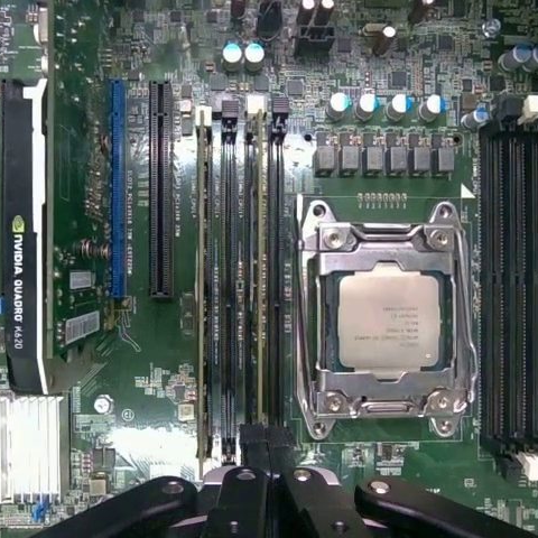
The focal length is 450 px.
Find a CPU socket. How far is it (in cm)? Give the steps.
Pixel: (387, 318)
Opposite edges: (296, 318), (470, 318)
Size in the image = 470 - 296 = 174 px
True size ≈ 7.5 cm
Distance = focal length · true size / size in the image = 450 · 7.5 / 174 = 19.4 cm
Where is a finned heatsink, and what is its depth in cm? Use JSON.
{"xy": [7, 448], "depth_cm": 17.9}
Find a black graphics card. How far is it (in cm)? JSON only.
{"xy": [26, 224], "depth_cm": 12.1}
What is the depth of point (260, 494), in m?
0.101
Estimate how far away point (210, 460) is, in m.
0.188
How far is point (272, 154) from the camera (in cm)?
19.0
